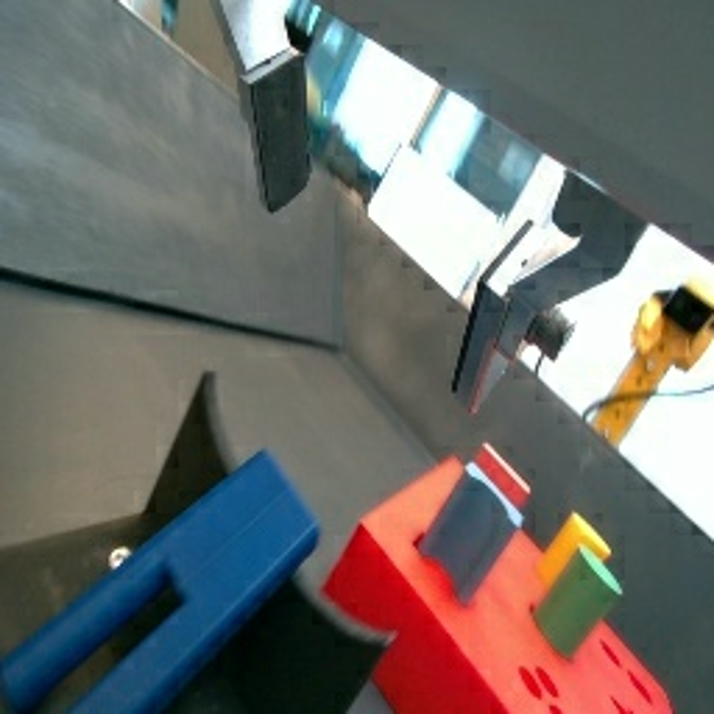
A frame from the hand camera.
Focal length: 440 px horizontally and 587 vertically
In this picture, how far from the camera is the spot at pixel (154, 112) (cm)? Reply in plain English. From the viewpoint of this photo, the spot at pixel (154, 112) is 39.8 centimeters away.
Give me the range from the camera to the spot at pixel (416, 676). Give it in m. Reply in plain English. Looking through the camera, the spot at pixel (416, 676) is about 0.236 meters away.
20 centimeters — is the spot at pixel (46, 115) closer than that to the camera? nope
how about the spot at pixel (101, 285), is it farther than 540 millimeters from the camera nope
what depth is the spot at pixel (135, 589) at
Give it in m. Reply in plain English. The distance from the camera to the spot at pixel (135, 589) is 0.149 meters.
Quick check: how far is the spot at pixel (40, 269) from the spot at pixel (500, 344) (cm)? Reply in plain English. The real-world distance between the spot at pixel (40, 269) and the spot at pixel (500, 344) is approximately 31.4 centimeters.
